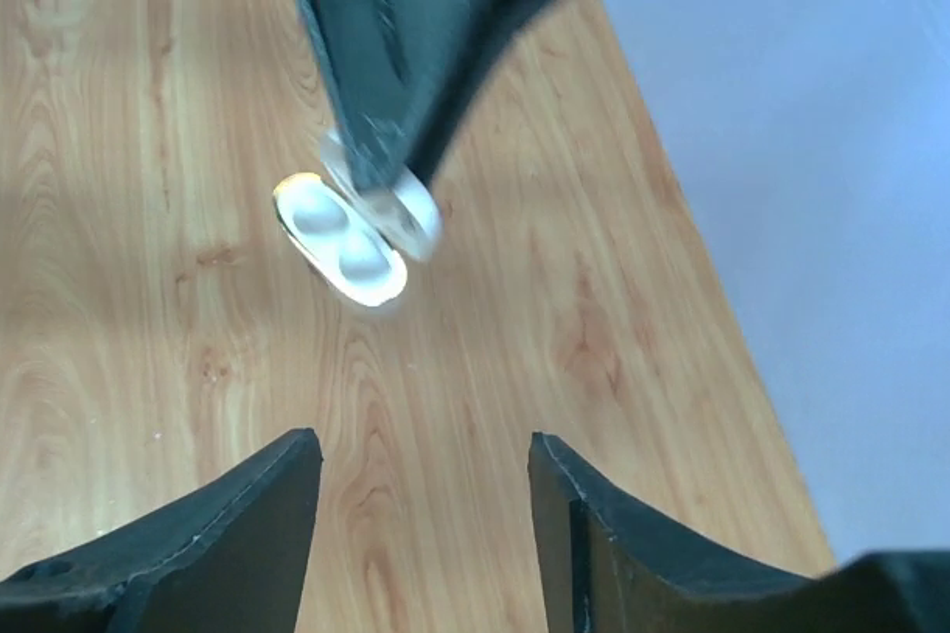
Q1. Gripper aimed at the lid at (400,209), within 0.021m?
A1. Yes.

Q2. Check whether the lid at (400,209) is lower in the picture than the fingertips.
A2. No.

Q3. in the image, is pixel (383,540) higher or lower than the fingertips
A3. Lower.

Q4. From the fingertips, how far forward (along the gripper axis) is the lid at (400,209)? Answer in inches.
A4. 3.5

